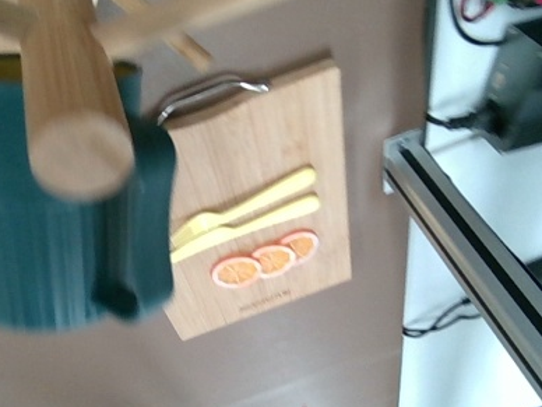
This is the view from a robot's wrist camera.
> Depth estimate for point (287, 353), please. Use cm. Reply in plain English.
The depth of point (287, 353) is 84.9 cm.
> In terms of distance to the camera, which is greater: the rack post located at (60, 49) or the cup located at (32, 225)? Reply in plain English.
Of the two, the rack post located at (60, 49) and the cup located at (32, 225), the farther is the cup.
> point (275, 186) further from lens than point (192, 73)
yes
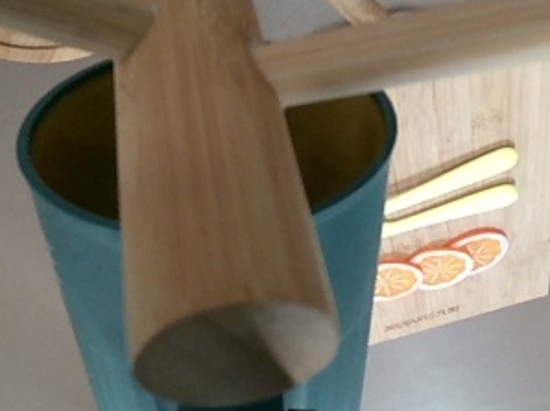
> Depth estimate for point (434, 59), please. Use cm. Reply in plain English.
The depth of point (434, 59) is 9.2 cm.
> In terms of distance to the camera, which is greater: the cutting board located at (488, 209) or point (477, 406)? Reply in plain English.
Of the two, the cutting board located at (488, 209) and point (477, 406), the farther is point (477, 406).
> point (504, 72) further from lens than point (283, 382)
yes
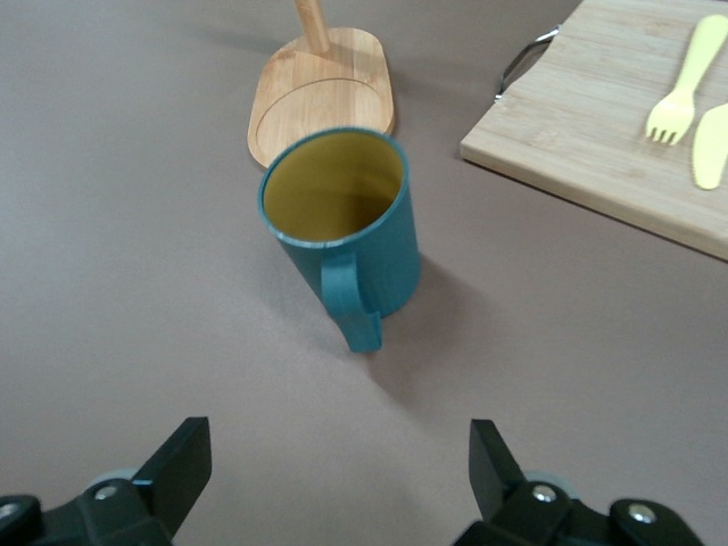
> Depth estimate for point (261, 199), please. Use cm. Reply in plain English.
The depth of point (261, 199) is 23.8 cm.
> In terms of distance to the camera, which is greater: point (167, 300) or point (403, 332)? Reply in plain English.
Of the two, point (167, 300) and point (403, 332), the farther is point (167, 300).
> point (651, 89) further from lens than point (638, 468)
yes
